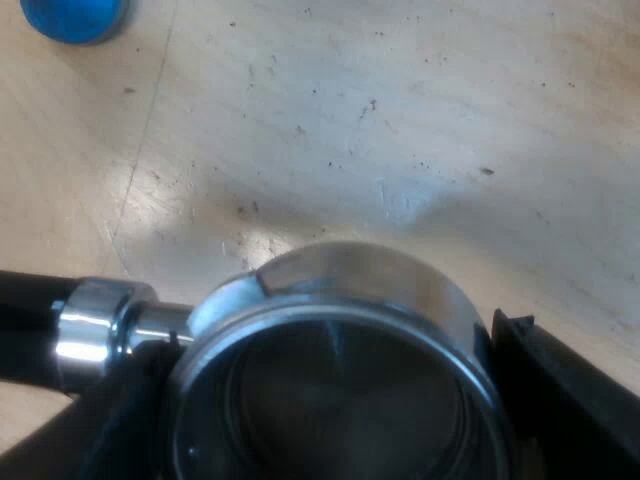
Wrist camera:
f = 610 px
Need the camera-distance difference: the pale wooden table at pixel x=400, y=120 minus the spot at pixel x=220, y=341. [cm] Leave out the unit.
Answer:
14.7
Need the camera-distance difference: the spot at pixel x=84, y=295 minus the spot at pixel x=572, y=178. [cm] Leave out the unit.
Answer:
-9.8
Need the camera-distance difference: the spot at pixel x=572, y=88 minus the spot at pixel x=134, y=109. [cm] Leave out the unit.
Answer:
-5.1
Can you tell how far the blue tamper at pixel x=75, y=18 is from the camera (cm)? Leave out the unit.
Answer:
26.1
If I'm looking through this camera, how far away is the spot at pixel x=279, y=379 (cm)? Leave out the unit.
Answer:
12.3
